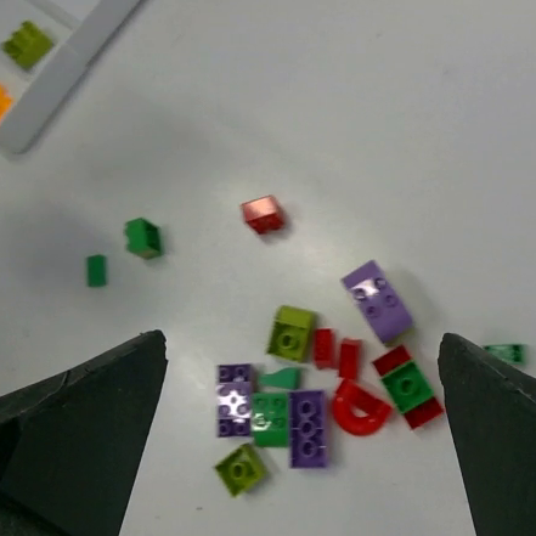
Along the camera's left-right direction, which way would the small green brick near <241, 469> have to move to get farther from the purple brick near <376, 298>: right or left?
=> left
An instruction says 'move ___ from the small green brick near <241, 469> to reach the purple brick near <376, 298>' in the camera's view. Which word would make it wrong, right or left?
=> left
